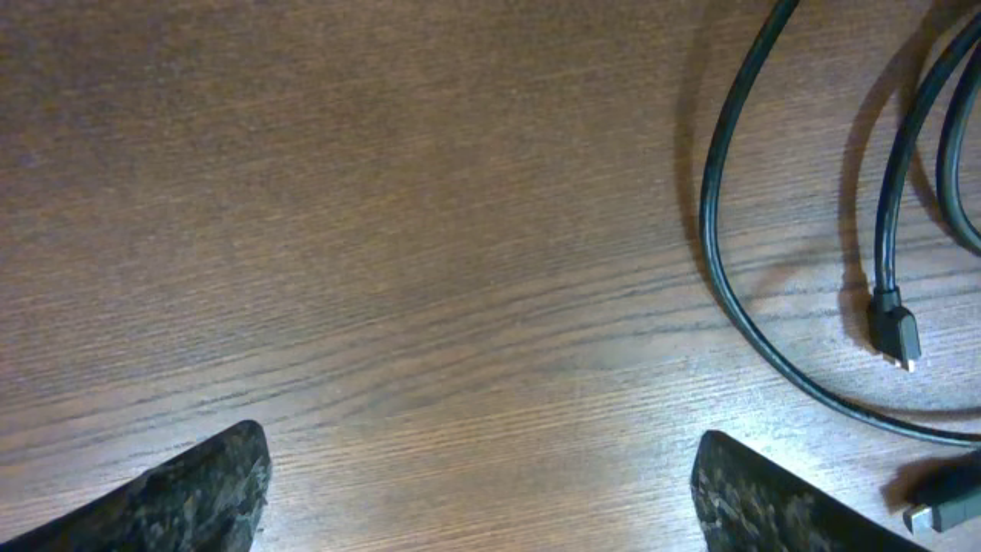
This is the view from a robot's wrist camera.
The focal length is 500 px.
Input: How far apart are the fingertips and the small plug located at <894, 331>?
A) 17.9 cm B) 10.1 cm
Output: A
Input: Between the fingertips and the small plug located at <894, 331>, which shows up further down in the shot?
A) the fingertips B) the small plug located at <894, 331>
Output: A
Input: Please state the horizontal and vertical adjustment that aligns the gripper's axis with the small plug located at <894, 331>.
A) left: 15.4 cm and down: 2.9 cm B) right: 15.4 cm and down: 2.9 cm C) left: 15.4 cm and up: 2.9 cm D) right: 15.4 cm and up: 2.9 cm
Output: B
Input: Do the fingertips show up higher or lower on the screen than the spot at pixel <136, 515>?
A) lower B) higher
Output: B
